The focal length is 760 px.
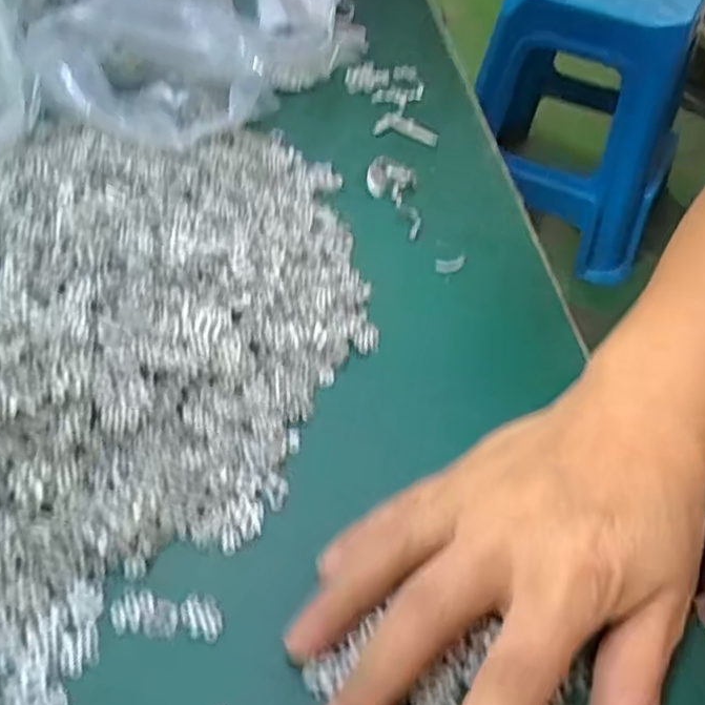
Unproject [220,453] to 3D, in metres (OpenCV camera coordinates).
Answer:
(-0.051, 0.038, 0.295)

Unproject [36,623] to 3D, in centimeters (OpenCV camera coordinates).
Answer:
(-10.4, 8.9, 26.0)

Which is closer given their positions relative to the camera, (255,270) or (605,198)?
(255,270)

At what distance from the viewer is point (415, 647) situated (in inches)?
9.22

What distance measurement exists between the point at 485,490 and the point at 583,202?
43.22 inches

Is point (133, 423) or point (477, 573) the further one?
point (133, 423)

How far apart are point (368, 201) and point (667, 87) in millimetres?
920

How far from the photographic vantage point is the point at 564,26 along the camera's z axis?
1.105 meters

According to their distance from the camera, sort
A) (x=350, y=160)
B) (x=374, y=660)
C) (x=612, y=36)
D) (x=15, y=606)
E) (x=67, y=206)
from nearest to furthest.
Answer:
1. (x=374, y=660)
2. (x=15, y=606)
3. (x=67, y=206)
4. (x=350, y=160)
5. (x=612, y=36)

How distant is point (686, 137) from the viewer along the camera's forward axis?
1532mm

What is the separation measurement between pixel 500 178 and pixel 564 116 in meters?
1.170

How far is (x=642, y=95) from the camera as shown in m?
1.151

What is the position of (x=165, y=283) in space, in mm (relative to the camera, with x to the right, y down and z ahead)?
(-76, -28, 307)

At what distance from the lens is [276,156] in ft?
1.406

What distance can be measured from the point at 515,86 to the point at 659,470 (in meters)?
1.108

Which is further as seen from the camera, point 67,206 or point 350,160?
point 350,160

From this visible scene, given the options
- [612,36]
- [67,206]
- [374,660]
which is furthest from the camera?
[612,36]

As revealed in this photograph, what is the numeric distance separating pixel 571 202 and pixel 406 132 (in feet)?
2.901

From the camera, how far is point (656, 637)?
245 millimetres

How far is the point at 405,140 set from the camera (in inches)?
17.77

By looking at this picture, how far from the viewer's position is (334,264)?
37.4cm

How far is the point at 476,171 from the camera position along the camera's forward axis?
440 millimetres

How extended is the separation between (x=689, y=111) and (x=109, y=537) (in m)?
1.570
